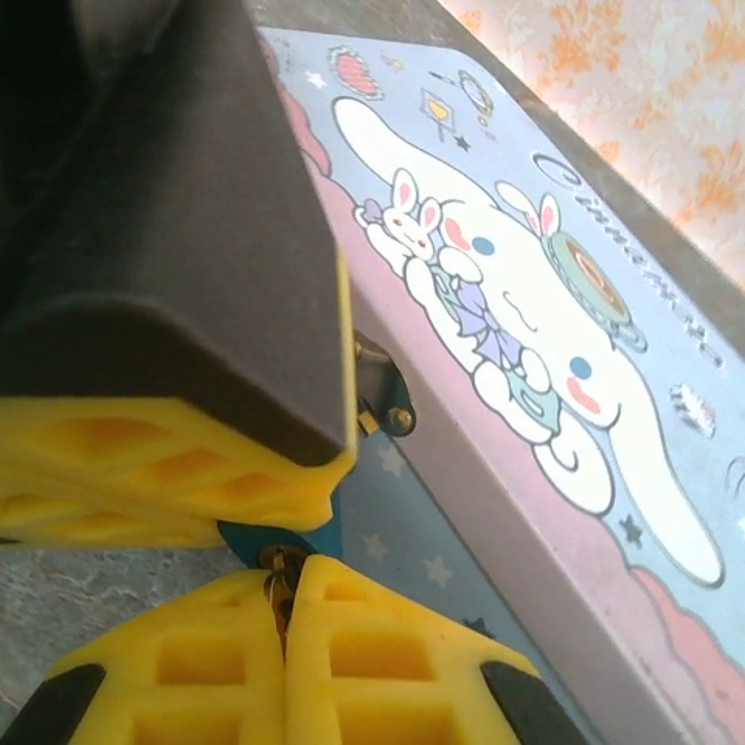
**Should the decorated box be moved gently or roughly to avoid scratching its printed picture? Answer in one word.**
Gently

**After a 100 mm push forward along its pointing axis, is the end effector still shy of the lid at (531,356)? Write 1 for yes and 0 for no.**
0

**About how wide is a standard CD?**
A standard CD is about 12 centimetres across.

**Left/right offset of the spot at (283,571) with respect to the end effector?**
left by 1 mm

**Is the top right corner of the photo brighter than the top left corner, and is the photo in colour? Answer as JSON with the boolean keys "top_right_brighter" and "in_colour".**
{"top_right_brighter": true, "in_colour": true}

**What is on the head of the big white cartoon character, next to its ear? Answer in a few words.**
A cup with a brown drink

